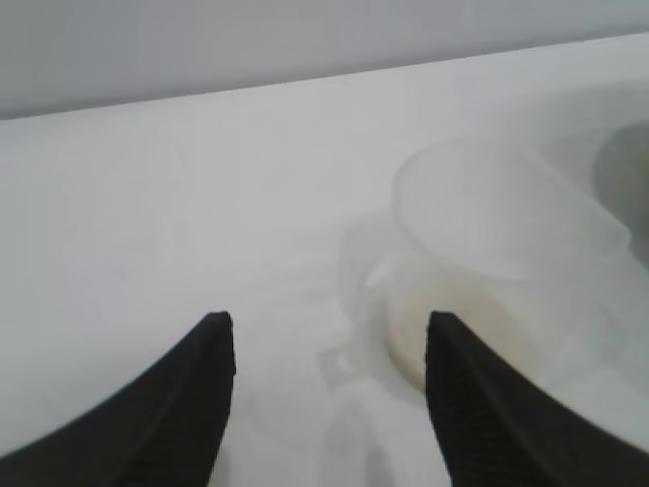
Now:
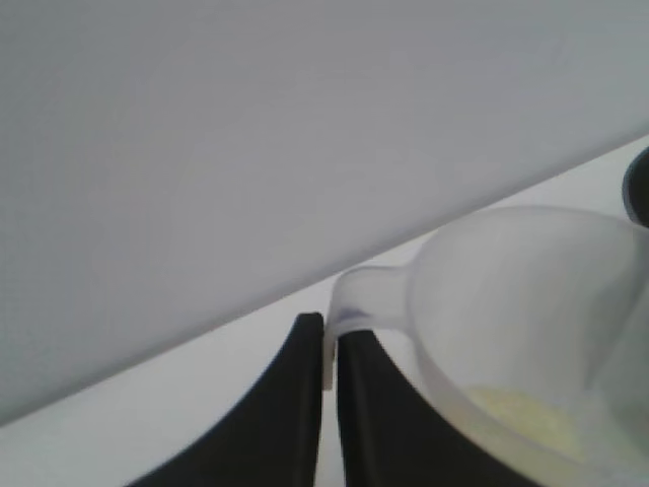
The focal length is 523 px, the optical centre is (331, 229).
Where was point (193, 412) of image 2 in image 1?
[225, 136]
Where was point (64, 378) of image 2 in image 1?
[114, 82]
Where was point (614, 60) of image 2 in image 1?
out of view
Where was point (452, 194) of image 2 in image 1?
[510, 17]
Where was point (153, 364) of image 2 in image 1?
[194, 95]
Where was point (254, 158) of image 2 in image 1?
out of view
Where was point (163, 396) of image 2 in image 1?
[201, 119]
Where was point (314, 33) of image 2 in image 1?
out of view
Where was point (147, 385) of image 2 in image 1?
[187, 108]
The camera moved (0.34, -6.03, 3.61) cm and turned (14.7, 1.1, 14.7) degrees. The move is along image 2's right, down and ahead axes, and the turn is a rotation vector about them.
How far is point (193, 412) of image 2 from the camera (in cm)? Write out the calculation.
In image 1: (225, 136)
Lens distortion: small
With the camera's turn undone = (225, 136) rotated by (-14.7, -1.1, -14.7) degrees = (212, 301)
Parallax in y = 301 - 412 = -111 px
Pixels from centre = 301 - 229 = 72 px
Depth = (focal length * move down - pixels from centre * move ahead) / parallax = (523 * (-6.03) - 72 * 3.61) / (-111) = (-3153.69 - 259.92) / (-111) = -3413.61 / (-111) = 30.8 cm
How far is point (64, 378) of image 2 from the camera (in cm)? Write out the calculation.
In image 1: (114, 82)
Lens distortion: small
With the camera's turn undone = (114, 82) rotated by (-14.7, -1.1, -14.7) degrees = (95, 277)
Parallax in y = 277 - 378 = -101 px
Pixels from centre = 277 - 229 = 48 px
Depth = (focal length * move down - pixels from centre * move ahead) / parallax = (523 * (-6.03) - 48 * 3.61) / (-101) = (-3153.69 - 173.28) / (-101) = -3326.97 / (-101) = 32.9 cm
